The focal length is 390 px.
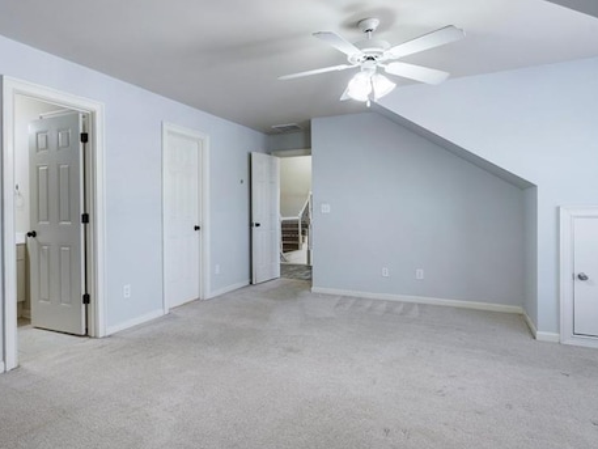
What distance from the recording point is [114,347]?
10.2 ft

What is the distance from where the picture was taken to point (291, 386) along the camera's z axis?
8.26ft

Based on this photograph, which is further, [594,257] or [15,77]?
[594,257]

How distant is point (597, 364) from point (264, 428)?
257 cm

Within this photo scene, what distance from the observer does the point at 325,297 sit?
5054mm

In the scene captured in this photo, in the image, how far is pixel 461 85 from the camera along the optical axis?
387 centimetres

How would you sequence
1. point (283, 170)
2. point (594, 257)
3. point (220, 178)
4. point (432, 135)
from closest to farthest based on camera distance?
point (594, 257)
point (432, 135)
point (220, 178)
point (283, 170)

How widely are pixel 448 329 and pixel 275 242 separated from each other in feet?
10.5

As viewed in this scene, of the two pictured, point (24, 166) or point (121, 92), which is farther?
point (24, 166)

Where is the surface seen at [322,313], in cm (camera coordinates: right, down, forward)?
(24, 97, 430)

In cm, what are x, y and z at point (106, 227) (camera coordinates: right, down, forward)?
(-177, 2, 339)

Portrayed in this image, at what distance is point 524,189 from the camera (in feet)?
14.2

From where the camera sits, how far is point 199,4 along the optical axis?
7.25 ft

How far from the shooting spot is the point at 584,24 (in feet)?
9.10

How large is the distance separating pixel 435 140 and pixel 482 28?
176cm

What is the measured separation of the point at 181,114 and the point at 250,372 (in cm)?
301

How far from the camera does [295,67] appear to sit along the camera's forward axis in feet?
10.9

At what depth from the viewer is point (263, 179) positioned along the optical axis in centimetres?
604

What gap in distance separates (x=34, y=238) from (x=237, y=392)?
2727 millimetres

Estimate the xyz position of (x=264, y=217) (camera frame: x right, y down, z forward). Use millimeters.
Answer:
(-559, -105, 6108)

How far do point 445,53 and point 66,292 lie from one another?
3903 millimetres

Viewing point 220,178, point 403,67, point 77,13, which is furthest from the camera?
point 220,178

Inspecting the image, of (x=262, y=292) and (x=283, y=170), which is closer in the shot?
(x=262, y=292)
